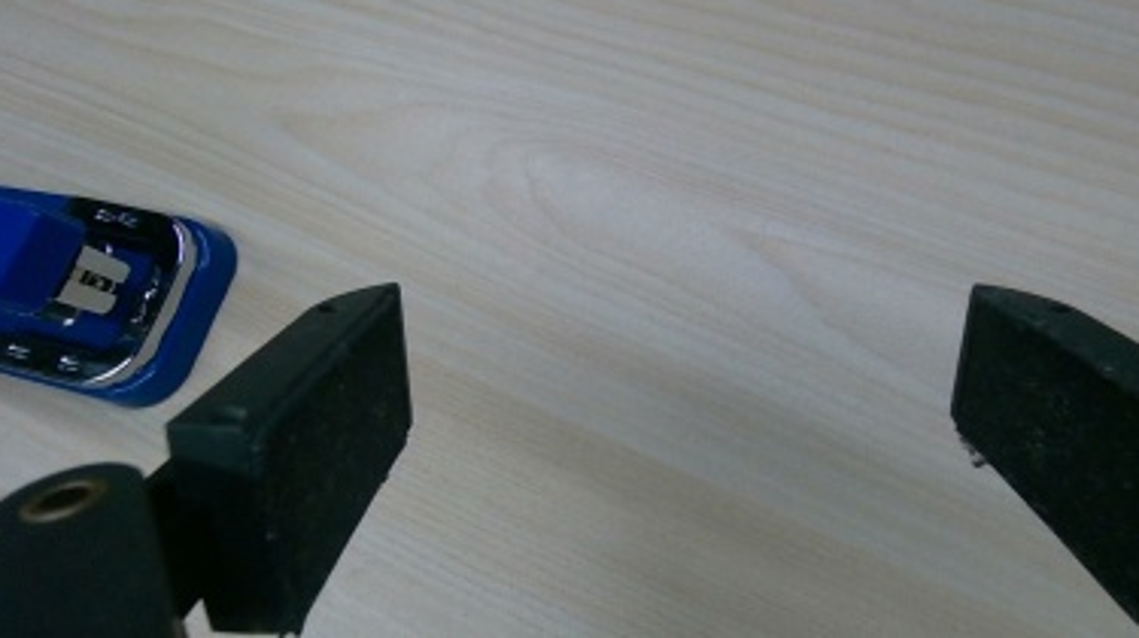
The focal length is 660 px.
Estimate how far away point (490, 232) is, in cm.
20.3
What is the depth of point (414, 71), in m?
0.228
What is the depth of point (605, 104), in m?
0.216
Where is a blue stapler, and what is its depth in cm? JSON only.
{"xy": [104, 271], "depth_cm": 17.5}
